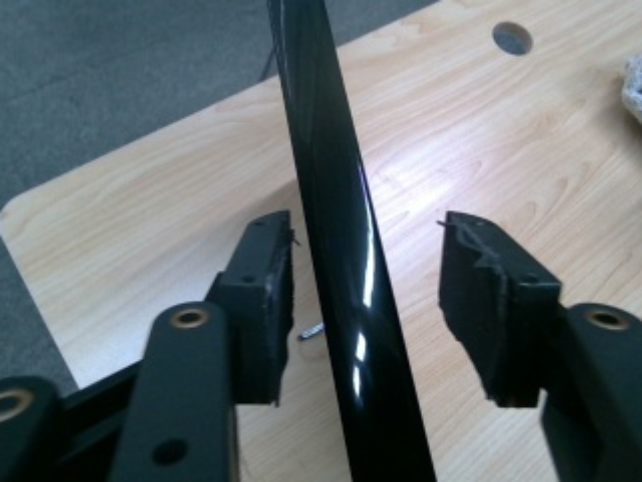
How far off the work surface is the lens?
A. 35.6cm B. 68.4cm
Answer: A.
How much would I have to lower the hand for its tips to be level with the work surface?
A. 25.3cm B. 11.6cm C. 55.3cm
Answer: A.
